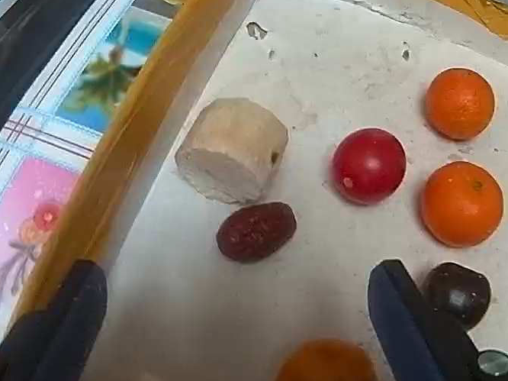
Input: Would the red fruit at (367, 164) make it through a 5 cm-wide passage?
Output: yes
